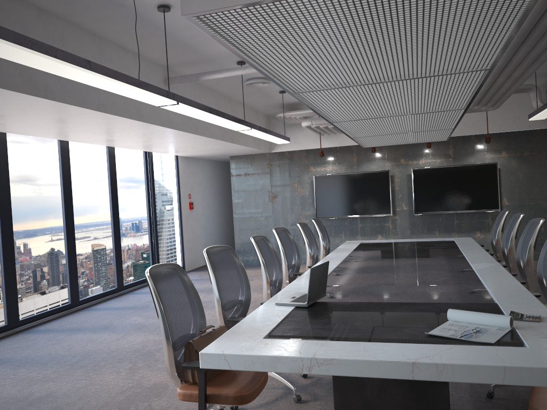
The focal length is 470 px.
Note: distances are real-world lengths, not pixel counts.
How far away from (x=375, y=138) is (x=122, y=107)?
11.7ft

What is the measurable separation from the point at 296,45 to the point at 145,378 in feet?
10.6

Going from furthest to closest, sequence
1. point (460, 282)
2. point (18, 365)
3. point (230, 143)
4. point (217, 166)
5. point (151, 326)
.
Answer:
point (217, 166)
point (230, 143)
point (151, 326)
point (18, 365)
point (460, 282)

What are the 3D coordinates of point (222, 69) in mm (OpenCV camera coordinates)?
(-705, -1878, 6543)

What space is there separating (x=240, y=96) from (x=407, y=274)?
5.06 metres

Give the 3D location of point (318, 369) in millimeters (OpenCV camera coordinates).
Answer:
(220, 812, 2335)

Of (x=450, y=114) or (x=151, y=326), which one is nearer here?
(x=450, y=114)

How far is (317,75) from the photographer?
9.98 feet

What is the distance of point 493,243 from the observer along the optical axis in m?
6.80

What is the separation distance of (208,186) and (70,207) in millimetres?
4862

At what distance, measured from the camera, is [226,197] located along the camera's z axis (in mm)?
12872

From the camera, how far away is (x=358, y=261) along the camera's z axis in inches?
214

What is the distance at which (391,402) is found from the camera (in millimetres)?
2603

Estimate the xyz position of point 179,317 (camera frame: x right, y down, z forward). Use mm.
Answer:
(-575, 689, 2904)

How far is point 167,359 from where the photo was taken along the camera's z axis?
2.78m

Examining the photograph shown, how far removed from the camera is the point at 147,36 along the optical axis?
5091 millimetres

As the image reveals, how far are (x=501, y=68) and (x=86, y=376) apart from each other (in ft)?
17.3

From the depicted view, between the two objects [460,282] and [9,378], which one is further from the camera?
[9,378]

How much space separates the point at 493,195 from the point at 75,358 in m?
7.90

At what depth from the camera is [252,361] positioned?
2.43m

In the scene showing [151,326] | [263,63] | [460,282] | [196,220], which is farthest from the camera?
[196,220]

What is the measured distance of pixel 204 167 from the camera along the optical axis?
11.6m

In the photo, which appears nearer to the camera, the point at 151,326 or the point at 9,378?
the point at 9,378
